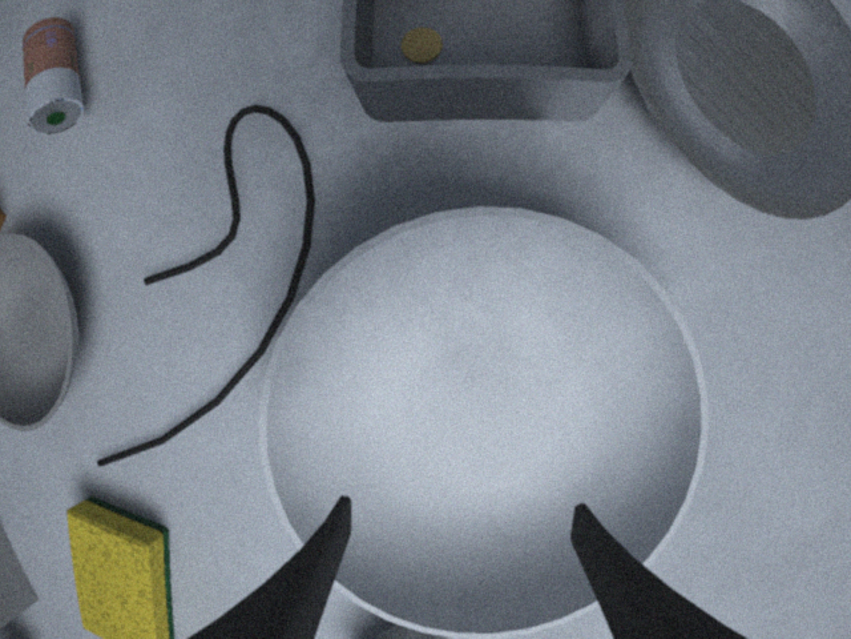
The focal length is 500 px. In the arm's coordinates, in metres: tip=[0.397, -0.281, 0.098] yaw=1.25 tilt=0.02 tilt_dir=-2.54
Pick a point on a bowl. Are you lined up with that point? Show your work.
Bowl: pixel (483, 417)
Where the gripper would land: (460, 442)
Gap right in the picture ≈ 0.010 m
Gap up in the picture ≈ 0.012 m
Picture right, in the arm's axes = (cos(yaw), sin(yaw)) = (cos(1.25), sin(1.25)) = (0.315, 0.949)
Picture up, in the arm's axes = (-sin(yaw), cos(yaw)) = (-0.949, 0.315)
Move = gap right · picture right + gap up · picture up = 0.010 · (0.315, 0.949) + 0.012 · (-0.949, 0.315) = (-0.008, 0.013) m
Goal = tip + move = (0.397, -0.281) + (-0.008, 0.013) = (0.389, -0.268) m
Distance to move = √((-0.008)² + 0.013²) = 0.015 m
Lined up (within 0.02 m)? 0.015 < 0.02, so yes
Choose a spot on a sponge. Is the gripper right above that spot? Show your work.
Sponge: pixel (121, 571)
Where the gripper would land: (460, 442)
Gap right in the picture ≈ -0.168 m
Gap up in the picture ≈ -0.083 m
Picture right, in the arm's axes = (cos(yaw), sin(yaw)) = (cos(1.25), sin(1.25)) = (0.315, 0.949)
Picture up, in the arm's axes = (-sin(yaw), cos(yaw)) = (-0.949, 0.315)
Move = gap right · picture right + gap up · picture up = -0.168 · (0.315, 0.949) + (-0.083) · (-0.949, 0.315) = (0.026, -0.186) m
Goal = tip + move = (0.397, -0.281) + (0.026, -0.186) = (0.423, -0.467) m
Distance to move = √(0.026² + (-0.186)²) = 0.188 m
Lined up (within 0.02 m)? 0.188 ≥ 0.02, so no
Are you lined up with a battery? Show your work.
Battery: pixel (51, 76)
Where the gripper would land: (460, 442)
Gap right in the picture ≈ -0.216 m
Gap up in the picture ≈ 0.170 m
Picture right, in the arm's axes = (cos(yaw), sin(yaw)) = (cos(1.25), sin(1.25)) = (0.315, 0.949)
Picture up, in the arm's axes = (-sin(yaw), cos(yaw)) = (-0.949, 0.315)
Move = gap right · picture right + gap up · picture up = -0.216 · (0.315, 0.949) + 0.170 · (-0.949, 0.315) = (-0.229, -0.151) m
Goal = tip + move = (0.397, -0.281) + (-0.229, -0.151) = (0.168, -0.432) m
Distance to move = √((-0.229)² + (-0.151)²) = 0.274 m
Lined up (within 0.02 m)? 0.274 ≥ 0.02, so no
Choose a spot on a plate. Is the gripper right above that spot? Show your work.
Plate: pixel (759, 97)
Where the gripper would land: (460, 442)
Gap right in the picture ≈ 0.145 m
Gap up in the picture ≈ 0.170 m
Picture right, in the arm's axes = (cos(yaw), sin(yaw)) = (cos(1.25), sin(1.25)) = (0.315, 0.949)
Picture up, in the arm's axes = (-sin(yaw), cos(yaw)) = (-0.949, 0.315)
Move = gap right · picture right + gap up · picture up = 0.145 · (0.315, 0.949) + 0.170 · (-0.949, 0.315) = (-0.116, 0.191) m
Goal = tip + move = (0.397, -0.281) + (-0.116, 0.191) = (0.281, -0.090) m
Distance to move = √((-0.116)² + 0.191²) = 0.223 m
Lined up (within 0.02 m)? 0.223 ≥ 0.02, so no
